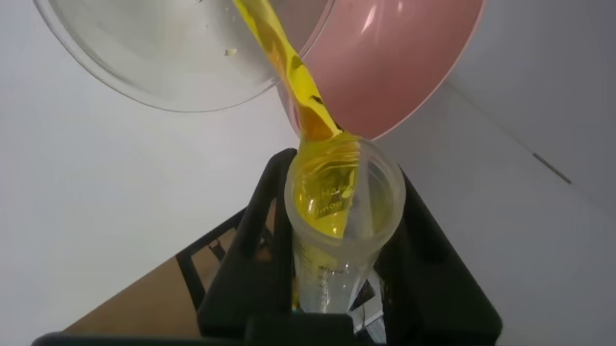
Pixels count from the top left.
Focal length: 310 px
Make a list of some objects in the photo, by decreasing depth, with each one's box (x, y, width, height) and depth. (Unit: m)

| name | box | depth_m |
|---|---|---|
| pink bowl | [304, 0, 180, 138] | 0.264 |
| clear glass bowl | [35, 0, 299, 111] | 0.195 |

